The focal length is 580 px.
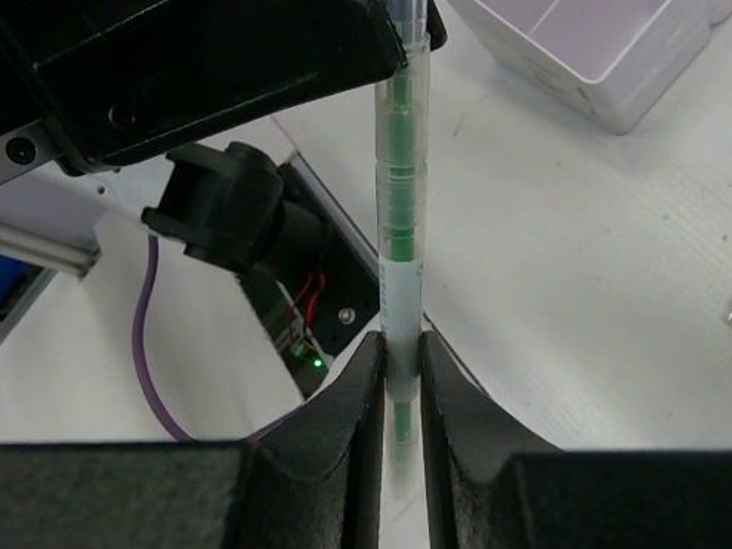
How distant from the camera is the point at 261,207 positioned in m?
0.42

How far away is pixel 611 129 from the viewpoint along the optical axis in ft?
1.26

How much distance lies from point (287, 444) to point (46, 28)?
100 millimetres

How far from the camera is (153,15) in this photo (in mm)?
110

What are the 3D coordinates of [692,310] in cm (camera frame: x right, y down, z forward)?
(19.3, 2.1, 32.9)

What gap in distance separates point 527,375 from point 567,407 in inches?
1.32

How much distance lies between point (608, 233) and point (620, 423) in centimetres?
12.2

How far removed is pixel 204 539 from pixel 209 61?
9.8 centimetres

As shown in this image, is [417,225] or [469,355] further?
[469,355]

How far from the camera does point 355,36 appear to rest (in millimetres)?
92

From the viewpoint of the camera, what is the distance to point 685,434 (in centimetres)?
31.4

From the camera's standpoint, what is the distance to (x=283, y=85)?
0.345 ft

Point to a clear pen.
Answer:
[400,167]

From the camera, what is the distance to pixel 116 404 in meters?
0.62

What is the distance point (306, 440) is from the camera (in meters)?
0.08

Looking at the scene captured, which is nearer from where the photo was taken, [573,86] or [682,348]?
[682,348]

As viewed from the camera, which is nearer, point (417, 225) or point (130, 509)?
point (130, 509)

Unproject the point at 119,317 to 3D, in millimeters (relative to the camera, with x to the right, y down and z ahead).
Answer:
(-274, 48, 667)
